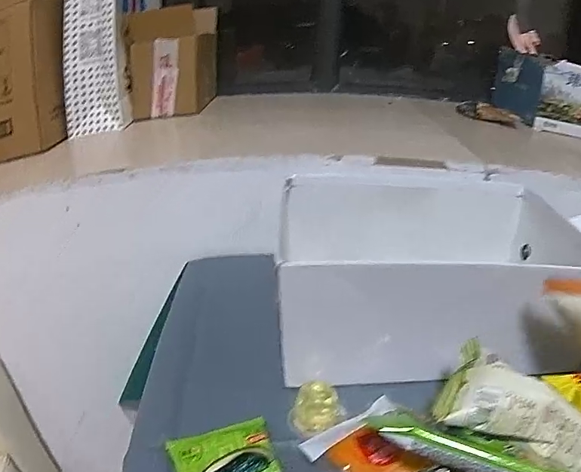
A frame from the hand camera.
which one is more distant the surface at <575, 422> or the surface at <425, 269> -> The surface at <425, 269> is more distant.
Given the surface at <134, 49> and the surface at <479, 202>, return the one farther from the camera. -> Farther: the surface at <134, 49>
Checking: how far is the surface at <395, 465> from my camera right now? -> Estimated at 26.1 centimeters.
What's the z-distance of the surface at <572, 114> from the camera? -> I'd say 79.2 centimeters.
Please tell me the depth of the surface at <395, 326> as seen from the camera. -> 34.9 centimeters or so.
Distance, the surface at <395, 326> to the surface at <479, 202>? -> Looks like 24.4 centimeters.
